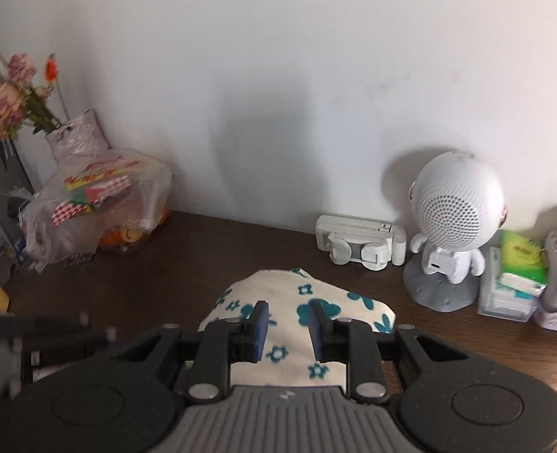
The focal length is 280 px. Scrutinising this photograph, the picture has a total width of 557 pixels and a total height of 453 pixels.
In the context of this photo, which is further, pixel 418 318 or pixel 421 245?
pixel 421 245

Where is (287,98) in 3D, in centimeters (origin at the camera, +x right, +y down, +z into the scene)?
(0.9, -13.7, 28.5)

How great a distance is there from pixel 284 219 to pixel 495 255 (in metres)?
0.251

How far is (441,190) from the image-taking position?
0.190m

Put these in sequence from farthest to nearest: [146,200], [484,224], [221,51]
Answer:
[146,200]
[221,51]
[484,224]

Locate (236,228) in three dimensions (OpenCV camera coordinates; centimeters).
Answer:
(-5.4, 0.3, 36.6)

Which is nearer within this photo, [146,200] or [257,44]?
[257,44]

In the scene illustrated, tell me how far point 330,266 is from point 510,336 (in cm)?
18.7

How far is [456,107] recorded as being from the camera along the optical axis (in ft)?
0.640

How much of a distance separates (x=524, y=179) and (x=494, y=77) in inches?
3.79

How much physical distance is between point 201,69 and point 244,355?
0.344 metres

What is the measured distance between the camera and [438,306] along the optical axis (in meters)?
0.212

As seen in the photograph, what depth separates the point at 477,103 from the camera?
18.1cm

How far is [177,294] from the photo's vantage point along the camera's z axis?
0.287 metres

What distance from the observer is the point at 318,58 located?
0.786ft

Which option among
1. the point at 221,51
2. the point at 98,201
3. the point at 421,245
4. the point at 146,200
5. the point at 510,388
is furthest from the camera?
the point at 146,200

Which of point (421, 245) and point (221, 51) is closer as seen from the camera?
point (421, 245)

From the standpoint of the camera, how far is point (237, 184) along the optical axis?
40.4cm

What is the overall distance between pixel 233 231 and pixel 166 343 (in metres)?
0.288

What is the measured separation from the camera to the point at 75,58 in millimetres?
402

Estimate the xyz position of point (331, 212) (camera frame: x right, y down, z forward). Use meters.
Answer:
(0.063, -0.017, 0.339)

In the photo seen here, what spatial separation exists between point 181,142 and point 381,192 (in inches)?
11.85

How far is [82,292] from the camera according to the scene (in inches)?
12.78
